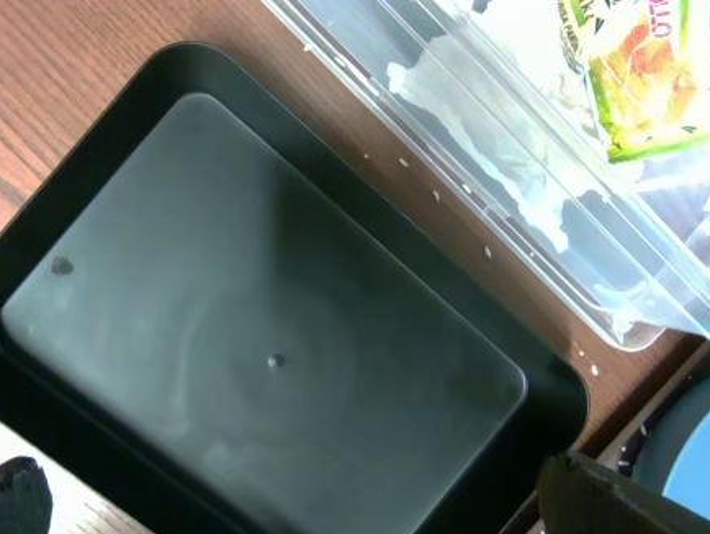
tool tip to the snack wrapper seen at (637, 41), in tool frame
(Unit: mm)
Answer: 157 to the right / 71 up / 193 forward
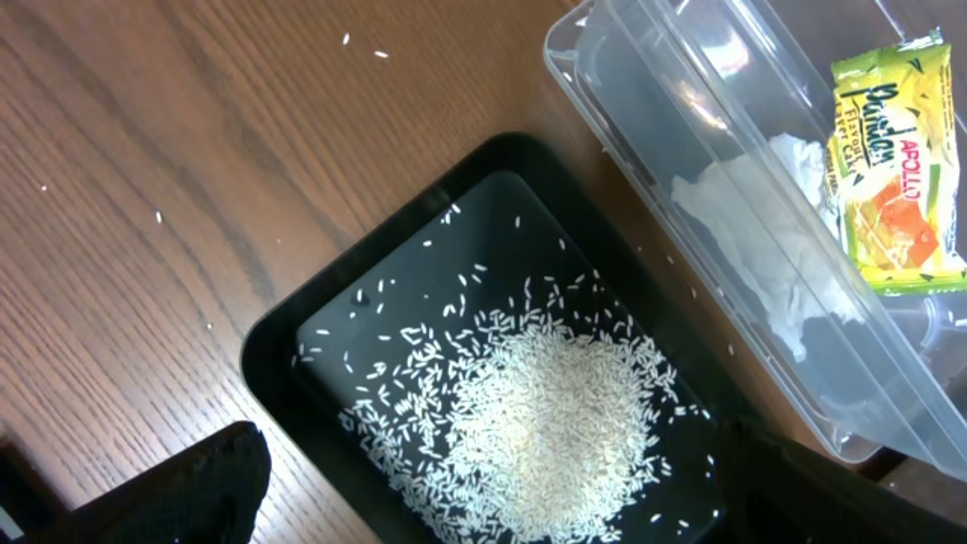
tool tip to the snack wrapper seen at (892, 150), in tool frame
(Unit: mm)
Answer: 212 to the right / 18 up / 187 forward
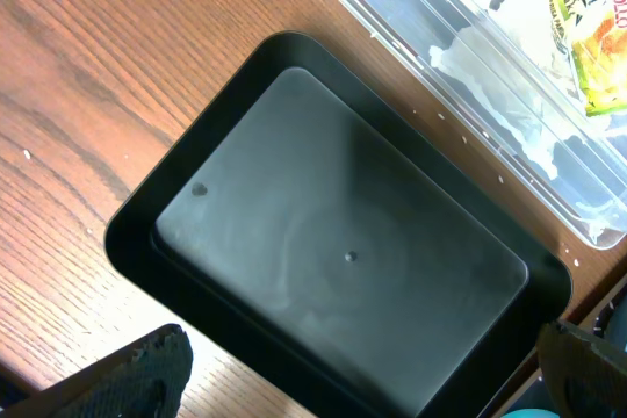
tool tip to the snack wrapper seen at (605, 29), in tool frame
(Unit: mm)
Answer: 157 to the right / 71 up / 196 forward
